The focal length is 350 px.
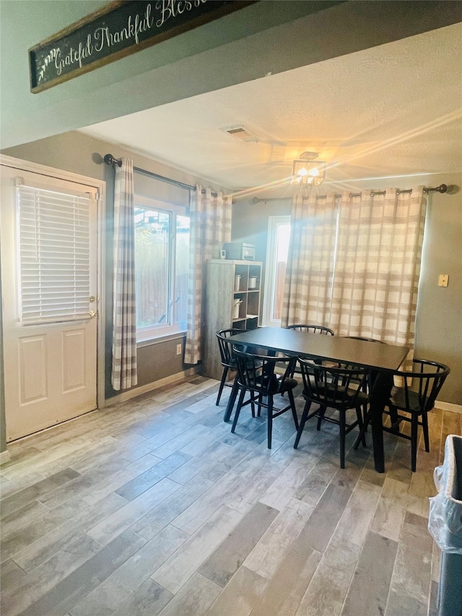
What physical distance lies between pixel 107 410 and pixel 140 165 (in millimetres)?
2393

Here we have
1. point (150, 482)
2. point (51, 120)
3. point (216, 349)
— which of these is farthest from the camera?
point (216, 349)

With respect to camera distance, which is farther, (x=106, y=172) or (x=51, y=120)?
(x=106, y=172)

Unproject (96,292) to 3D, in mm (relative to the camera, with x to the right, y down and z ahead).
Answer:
(-1213, -143, 3135)

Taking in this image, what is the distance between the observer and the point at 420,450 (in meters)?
2.84

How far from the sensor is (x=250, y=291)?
14.9 ft

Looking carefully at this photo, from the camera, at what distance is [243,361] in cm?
291

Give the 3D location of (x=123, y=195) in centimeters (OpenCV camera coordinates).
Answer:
(-98, -102, 315)

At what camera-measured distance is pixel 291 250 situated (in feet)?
14.4

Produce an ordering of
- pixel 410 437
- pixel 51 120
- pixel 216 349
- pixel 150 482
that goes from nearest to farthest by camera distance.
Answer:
1. pixel 51 120
2. pixel 150 482
3. pixel 410 437
4. pixel 216 349

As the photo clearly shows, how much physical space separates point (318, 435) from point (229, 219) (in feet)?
9.42

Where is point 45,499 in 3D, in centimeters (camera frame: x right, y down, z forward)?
(-111, 114, 208)

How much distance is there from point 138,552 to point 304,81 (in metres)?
2.59

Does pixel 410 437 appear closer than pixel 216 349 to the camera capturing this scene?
Yes

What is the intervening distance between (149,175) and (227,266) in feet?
4.30

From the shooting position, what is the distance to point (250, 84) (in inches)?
76.2

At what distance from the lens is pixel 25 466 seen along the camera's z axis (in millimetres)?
2395

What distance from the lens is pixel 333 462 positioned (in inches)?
103

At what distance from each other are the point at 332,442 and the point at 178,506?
144cm

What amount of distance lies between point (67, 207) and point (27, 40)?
1560 mm

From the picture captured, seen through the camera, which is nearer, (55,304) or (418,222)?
(55,304)

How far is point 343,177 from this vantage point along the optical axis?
12.7 ft

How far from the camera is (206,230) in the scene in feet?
13.9
